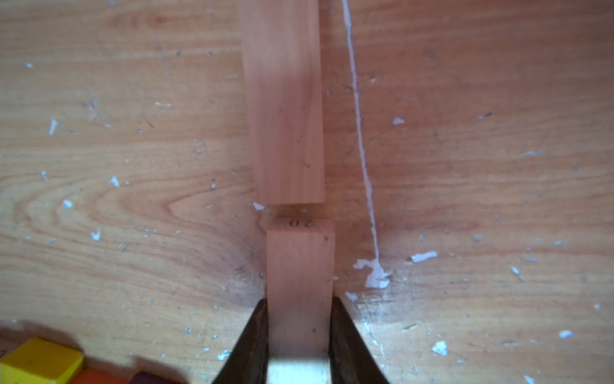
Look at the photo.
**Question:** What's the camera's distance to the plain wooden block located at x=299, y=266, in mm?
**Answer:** 80 mm

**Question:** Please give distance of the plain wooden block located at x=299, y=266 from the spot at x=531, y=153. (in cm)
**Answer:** 9.3 cm

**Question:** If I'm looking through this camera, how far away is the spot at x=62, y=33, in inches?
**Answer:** 3.3 in

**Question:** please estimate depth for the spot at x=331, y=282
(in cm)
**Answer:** 8.0 cm

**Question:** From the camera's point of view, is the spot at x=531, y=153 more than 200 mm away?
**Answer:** no

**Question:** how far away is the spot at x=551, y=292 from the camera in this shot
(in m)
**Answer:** 0.088 m

